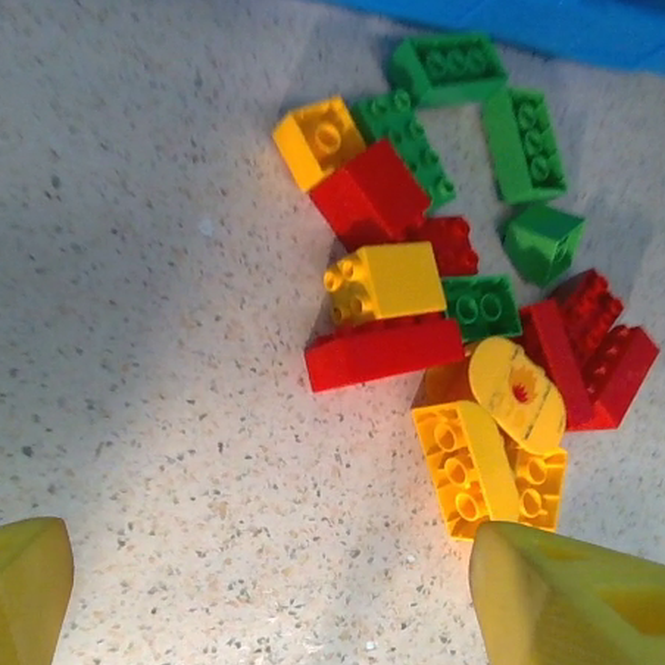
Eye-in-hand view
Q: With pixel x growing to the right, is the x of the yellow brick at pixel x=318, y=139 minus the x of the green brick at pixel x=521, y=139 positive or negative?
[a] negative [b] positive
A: [a] negative
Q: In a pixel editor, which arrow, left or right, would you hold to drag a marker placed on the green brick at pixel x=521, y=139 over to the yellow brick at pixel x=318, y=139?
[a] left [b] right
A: [a] left
